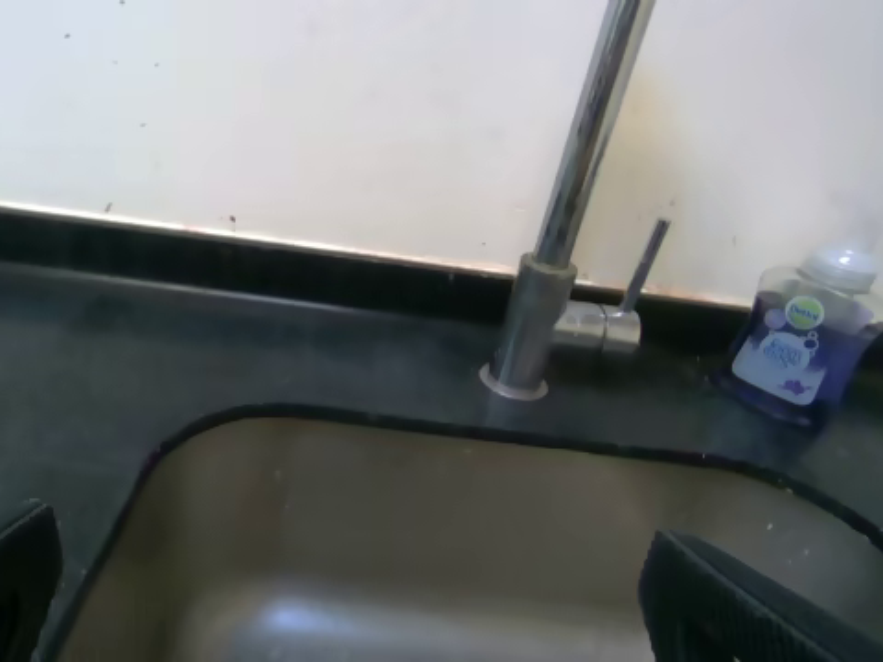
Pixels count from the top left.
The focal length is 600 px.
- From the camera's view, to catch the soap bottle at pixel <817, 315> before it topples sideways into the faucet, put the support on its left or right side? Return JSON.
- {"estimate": "left"}
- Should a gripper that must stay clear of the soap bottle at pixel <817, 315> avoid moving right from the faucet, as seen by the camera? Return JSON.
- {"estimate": "yes"}
